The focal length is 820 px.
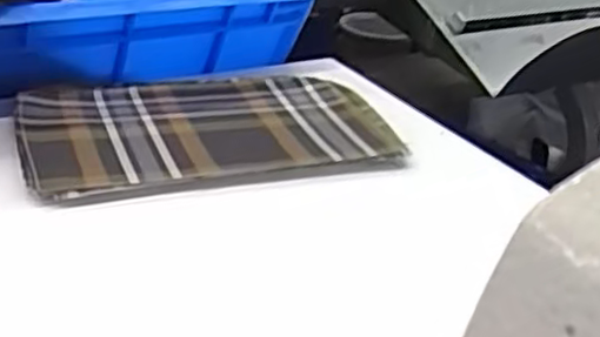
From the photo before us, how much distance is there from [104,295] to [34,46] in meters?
0.213

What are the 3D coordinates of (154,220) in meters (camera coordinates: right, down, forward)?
(-0.092, 0.033, 0.521)

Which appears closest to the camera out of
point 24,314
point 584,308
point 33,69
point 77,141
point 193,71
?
point 584,308

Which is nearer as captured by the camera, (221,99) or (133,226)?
(133,226)

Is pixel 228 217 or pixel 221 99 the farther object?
pixel 221 99

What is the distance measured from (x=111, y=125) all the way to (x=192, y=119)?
62mm

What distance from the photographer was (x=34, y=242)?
0.499 meters

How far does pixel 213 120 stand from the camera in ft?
2.008

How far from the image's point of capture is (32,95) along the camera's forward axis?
1.957 ft

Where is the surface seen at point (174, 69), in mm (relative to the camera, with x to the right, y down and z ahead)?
(-107, -84, 698)

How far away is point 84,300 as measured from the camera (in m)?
0.513

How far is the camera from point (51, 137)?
1.843ft

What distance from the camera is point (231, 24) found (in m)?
0.693

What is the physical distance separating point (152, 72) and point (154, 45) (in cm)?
2.8

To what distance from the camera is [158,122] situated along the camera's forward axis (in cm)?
59.4

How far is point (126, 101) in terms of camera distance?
2.039ft

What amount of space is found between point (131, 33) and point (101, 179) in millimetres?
178

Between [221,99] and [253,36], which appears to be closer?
[221,99]

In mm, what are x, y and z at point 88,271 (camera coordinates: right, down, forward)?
(-130, 64, 510)

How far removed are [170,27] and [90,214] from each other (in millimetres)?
215

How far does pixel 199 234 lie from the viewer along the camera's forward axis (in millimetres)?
533

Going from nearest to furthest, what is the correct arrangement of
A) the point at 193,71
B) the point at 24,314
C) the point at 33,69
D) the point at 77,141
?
1. the point at 24,314
2. the point at 77,141
3. the point at 33,69
4. the point at 193,71

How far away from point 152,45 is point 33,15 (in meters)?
0.108
